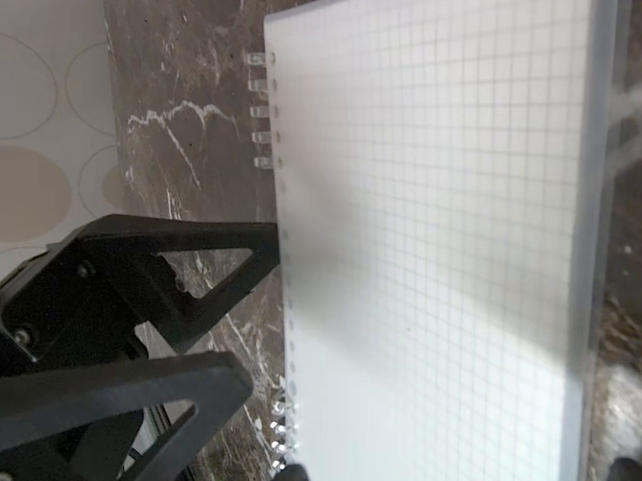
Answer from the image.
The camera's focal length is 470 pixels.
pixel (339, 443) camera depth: 8.2 inches
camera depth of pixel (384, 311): 6.4 inches
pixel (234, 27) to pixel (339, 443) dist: 7.5 inches
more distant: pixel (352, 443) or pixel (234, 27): pixel (234, 27)
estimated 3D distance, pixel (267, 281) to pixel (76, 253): 3.1 inches
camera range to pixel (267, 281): 10.2 inches
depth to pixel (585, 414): 3.8 inches
